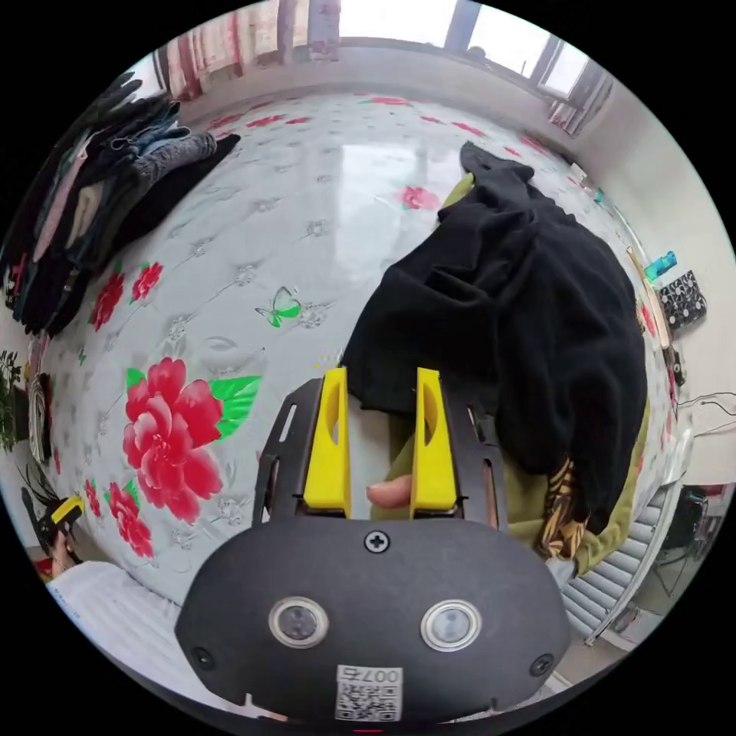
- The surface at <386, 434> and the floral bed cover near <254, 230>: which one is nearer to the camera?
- The surface at <386, 434>
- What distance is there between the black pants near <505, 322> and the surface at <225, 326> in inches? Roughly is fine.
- Around 11 inches
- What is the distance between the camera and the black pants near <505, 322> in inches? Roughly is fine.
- Around 7 inches
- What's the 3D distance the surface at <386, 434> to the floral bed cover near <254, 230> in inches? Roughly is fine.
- Around 12 inches
